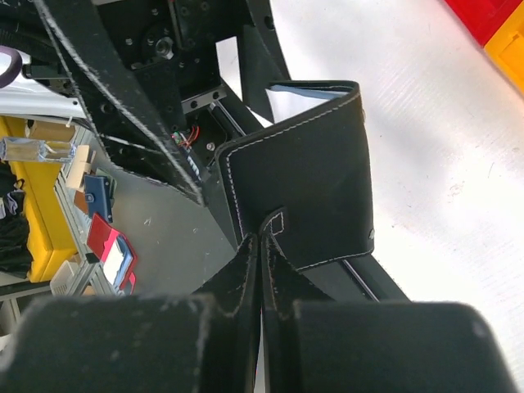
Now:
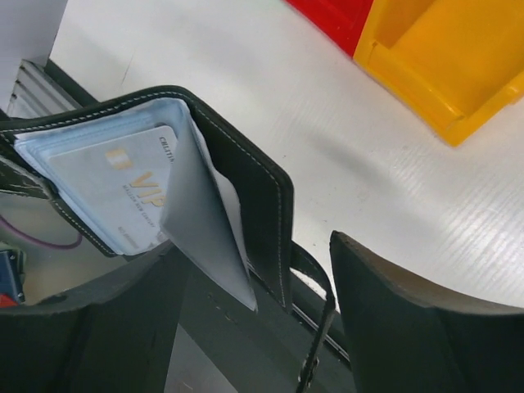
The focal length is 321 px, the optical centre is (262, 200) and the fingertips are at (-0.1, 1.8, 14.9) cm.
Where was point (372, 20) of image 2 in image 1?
[520, 13]
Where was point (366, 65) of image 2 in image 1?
[497, 56]
